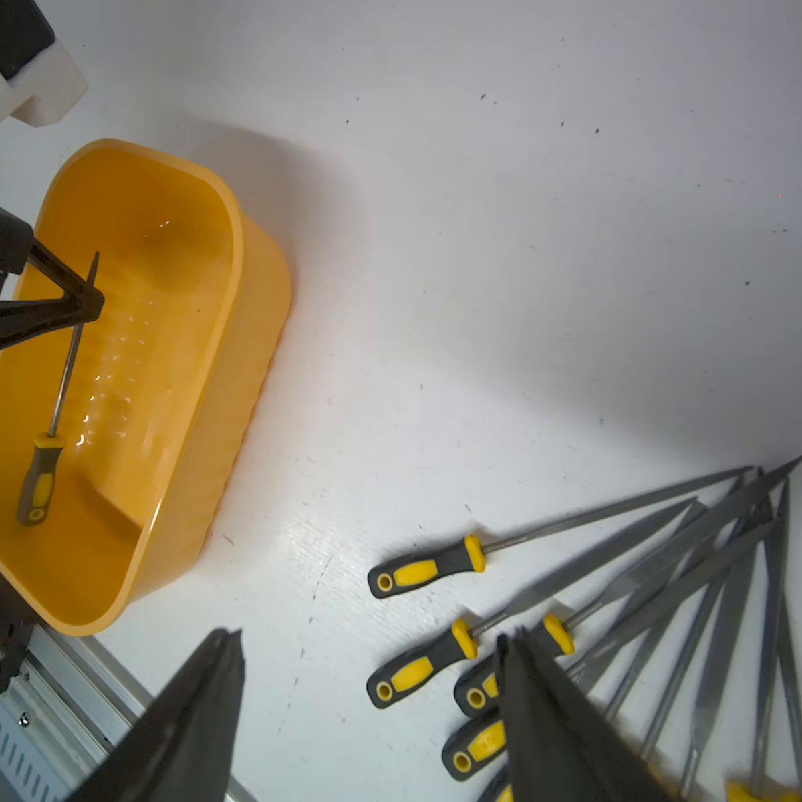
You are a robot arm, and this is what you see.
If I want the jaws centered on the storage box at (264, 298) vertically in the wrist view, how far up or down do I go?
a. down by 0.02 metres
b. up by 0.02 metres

b. up by 0.02 metres

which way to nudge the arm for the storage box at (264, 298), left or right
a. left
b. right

a. left

